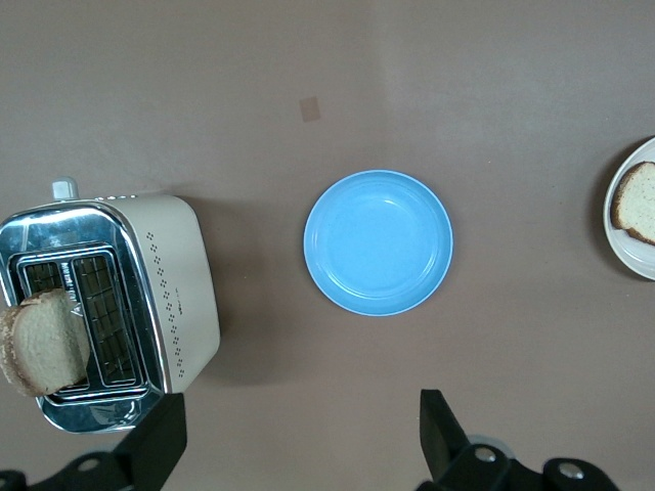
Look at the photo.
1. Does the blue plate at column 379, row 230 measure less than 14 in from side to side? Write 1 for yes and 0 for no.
1
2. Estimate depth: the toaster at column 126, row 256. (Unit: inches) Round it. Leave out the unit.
15
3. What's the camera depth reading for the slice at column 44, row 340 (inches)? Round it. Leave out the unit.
15
